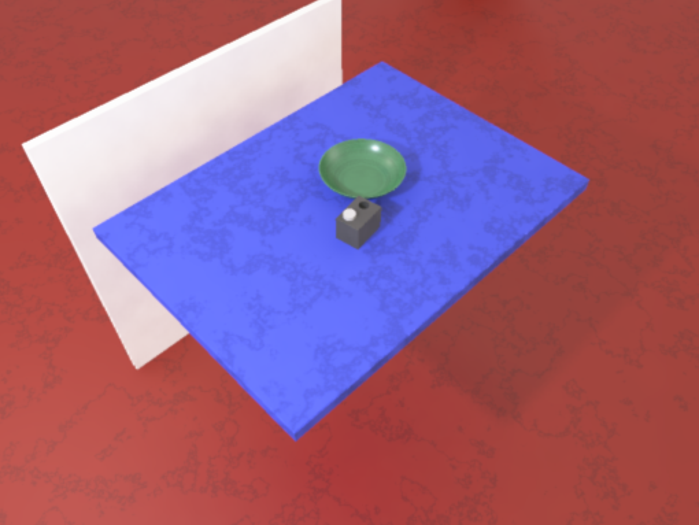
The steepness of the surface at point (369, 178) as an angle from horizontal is 0°.
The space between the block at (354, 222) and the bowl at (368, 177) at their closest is 0.009 m.
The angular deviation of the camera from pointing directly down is 40°.
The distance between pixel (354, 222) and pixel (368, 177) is 0.179 m.
